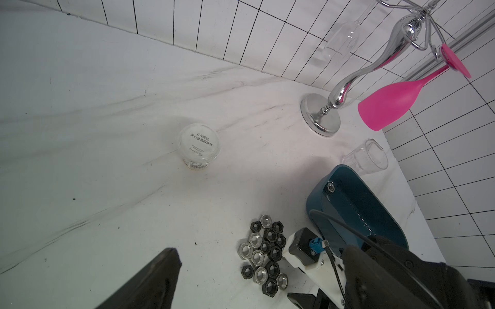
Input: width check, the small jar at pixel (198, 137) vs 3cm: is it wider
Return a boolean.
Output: true
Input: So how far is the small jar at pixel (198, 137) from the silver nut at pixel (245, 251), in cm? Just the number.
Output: 20.3
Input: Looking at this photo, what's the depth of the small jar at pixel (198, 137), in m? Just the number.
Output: 0.296
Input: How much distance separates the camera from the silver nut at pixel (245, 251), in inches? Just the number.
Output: 12.0
